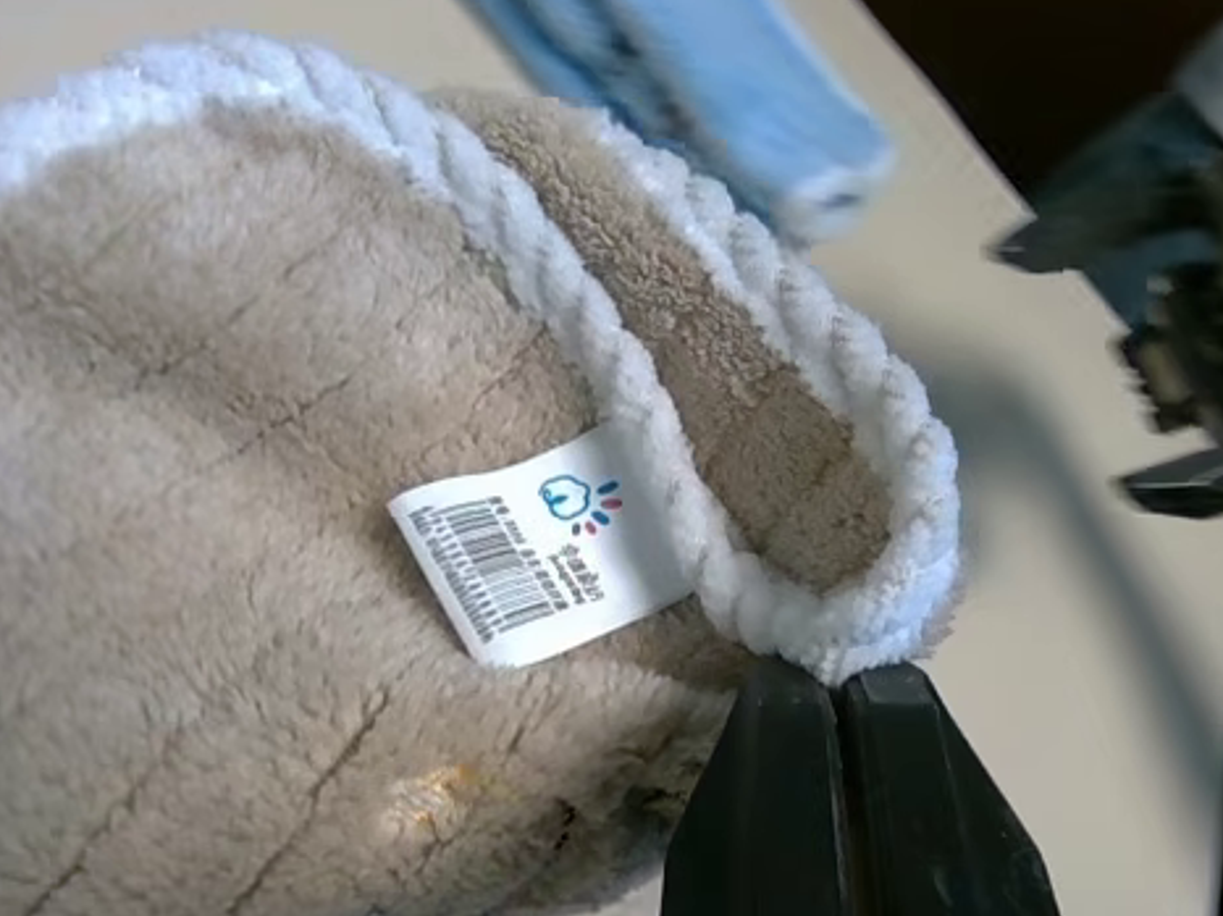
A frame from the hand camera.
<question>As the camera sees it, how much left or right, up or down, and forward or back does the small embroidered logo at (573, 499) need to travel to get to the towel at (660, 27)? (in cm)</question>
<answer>right: 0.4, up: 16.8, forward: 16.9</answer>
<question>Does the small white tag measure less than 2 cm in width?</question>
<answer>No.</answer>
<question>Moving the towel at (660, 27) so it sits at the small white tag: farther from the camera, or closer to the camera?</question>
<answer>closer</answer>
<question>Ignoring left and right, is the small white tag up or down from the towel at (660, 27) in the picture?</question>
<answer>down</answer>
